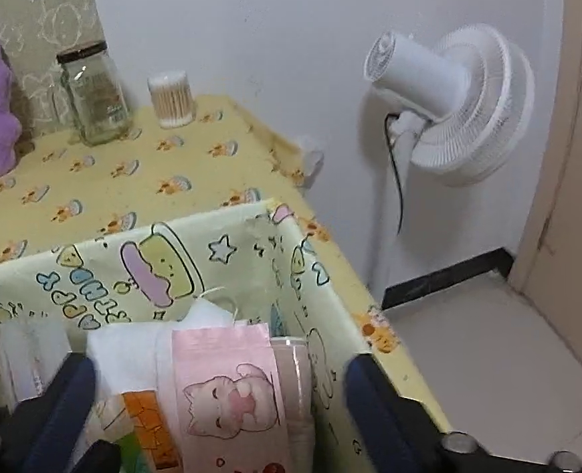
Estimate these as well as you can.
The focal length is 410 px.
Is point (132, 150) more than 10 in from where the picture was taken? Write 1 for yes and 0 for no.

1

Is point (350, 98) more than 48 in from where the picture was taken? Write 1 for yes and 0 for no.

0

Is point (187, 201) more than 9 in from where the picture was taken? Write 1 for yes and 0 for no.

1

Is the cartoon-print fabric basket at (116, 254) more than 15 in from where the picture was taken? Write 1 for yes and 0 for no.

0

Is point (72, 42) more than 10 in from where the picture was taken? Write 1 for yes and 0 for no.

1

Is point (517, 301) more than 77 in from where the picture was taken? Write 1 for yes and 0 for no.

0

